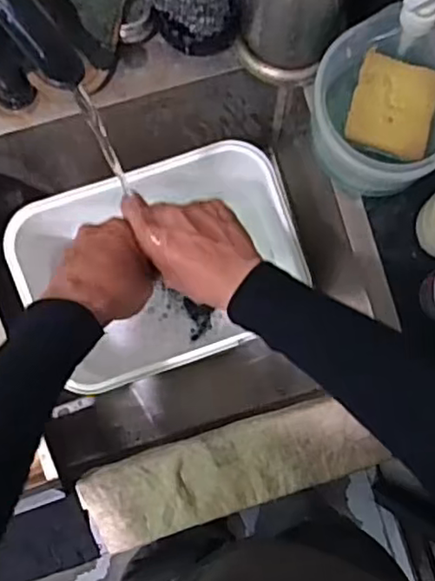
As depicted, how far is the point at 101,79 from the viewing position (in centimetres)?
66.4

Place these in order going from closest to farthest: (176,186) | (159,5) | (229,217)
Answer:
(229,217), (159,5), (176,186)

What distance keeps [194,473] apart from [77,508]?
119 mm

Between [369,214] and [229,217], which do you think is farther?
[369,214]

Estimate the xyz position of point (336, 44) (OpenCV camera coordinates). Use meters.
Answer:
(0.109, -0.214, 0.588)

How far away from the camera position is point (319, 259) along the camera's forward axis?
0.809 meters

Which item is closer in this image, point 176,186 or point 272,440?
point 272,440

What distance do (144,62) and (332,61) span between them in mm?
198

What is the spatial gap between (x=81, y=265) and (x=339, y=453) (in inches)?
12.24

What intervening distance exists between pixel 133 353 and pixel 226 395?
5.82 inches

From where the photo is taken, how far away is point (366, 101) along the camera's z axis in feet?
1.945

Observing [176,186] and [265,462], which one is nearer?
[265,462]

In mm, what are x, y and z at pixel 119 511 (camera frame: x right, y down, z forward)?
(-99, 222, 596)

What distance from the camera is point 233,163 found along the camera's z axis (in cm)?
72.9

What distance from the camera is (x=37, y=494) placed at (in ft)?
1.926

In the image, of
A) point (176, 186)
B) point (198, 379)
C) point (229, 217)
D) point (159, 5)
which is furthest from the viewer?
point (198, 379)

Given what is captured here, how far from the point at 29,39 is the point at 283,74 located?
36.0cm

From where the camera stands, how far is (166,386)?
2.639ft

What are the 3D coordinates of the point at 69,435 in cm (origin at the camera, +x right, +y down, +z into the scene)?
(-21.9, 21.7, 90.8)

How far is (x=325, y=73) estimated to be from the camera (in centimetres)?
58.7

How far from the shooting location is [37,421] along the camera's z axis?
432 millimetres

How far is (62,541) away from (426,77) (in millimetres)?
559

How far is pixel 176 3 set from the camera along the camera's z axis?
623 millimetres
